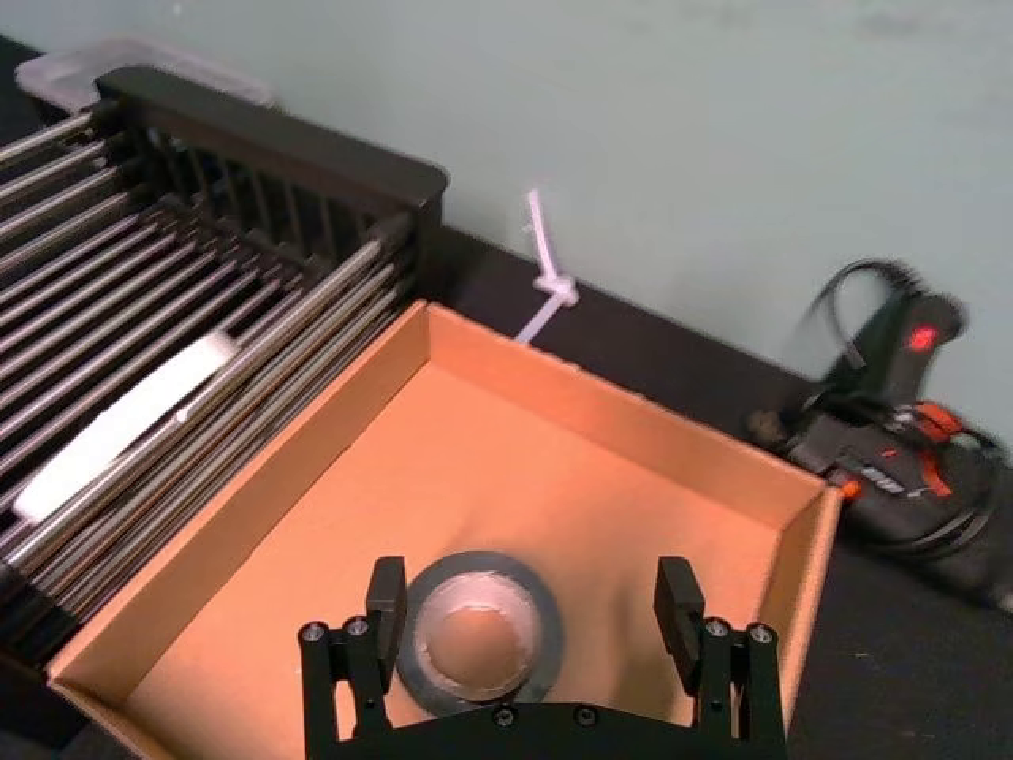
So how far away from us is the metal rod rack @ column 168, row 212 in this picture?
38.1 centimetres
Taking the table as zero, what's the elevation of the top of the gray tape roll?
2.8 centimetres
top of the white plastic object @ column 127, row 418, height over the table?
8.3 centimetres
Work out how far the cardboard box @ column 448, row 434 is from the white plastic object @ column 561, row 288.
11.5 centimetres
